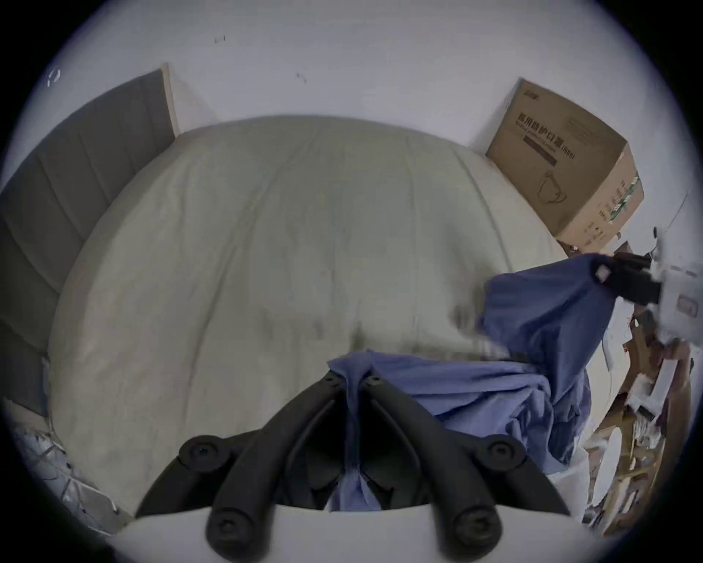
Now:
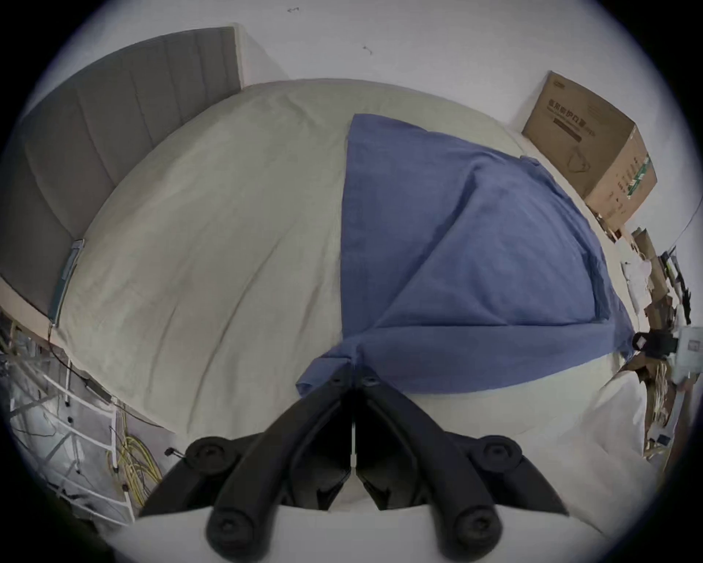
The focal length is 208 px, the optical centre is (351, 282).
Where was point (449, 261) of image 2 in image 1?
hidden
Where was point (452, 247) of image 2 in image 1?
hidden
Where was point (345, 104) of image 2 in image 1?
[234, 185]
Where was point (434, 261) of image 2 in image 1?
hidden
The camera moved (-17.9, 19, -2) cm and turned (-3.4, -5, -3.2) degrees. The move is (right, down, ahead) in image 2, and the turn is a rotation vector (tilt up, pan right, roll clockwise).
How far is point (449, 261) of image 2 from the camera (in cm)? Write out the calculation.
Same point in image 1: hidden, so can't triangulate
Depth ≈ 20.8 cm
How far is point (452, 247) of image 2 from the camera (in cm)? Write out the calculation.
Same point in image 1: hidden, so can't triangulate
Depth ≈ 21.3 cm
